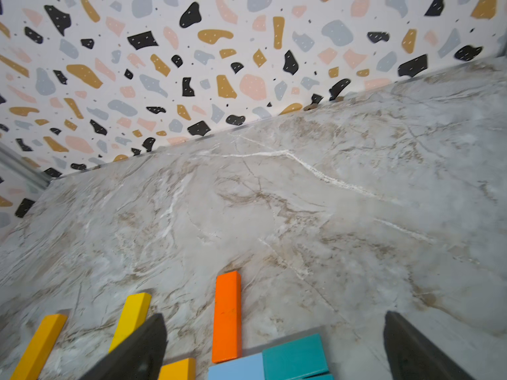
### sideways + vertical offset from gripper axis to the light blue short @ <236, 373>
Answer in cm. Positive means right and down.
[-4, 16]

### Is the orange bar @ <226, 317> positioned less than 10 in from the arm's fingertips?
yep

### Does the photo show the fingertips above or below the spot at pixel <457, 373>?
above

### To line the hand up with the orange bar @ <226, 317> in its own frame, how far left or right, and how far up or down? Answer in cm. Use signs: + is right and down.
[-6, 14]

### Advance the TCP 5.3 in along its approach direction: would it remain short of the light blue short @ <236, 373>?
nope

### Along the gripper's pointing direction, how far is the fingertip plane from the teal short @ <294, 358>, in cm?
7

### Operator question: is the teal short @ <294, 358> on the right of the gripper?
yep

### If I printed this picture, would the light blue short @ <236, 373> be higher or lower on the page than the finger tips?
lower

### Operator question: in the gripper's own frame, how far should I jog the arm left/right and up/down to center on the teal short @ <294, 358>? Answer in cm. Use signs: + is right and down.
[2, 14]

